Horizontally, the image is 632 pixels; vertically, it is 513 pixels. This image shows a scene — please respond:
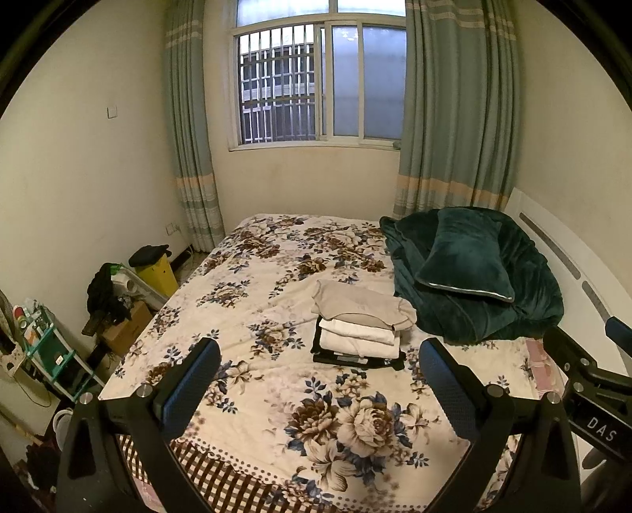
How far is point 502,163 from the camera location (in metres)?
1.426

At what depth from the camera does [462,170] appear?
5.388 feet

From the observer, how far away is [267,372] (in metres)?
0.680

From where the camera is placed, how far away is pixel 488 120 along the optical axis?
1290 mm

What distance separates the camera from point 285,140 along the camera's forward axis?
7.098 feet

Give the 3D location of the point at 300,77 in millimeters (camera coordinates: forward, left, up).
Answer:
(1756, 175, 1859)

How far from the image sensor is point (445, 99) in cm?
137.2

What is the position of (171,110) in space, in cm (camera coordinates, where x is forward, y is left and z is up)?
(165.7, 144.3, 159.6)

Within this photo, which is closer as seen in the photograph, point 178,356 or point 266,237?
point 178,356

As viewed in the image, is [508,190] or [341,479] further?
[508,190]

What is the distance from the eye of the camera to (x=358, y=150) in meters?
1.907

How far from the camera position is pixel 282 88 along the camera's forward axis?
1.851 meters

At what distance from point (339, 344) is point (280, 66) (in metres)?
2.478

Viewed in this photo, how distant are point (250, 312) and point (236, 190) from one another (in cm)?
183.1

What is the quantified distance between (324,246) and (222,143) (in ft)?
5.533

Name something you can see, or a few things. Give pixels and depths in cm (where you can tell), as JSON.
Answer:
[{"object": "floral bed", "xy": [277, 395], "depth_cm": 62.0}, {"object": "pillow", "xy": [470, 272], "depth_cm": 80.4}, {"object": "shelf", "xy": [47, 355]}, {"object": "yellow bin", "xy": [156, 274], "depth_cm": 148.2}]

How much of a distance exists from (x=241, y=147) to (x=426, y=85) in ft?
5.900

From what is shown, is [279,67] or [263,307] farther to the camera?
[279,67]
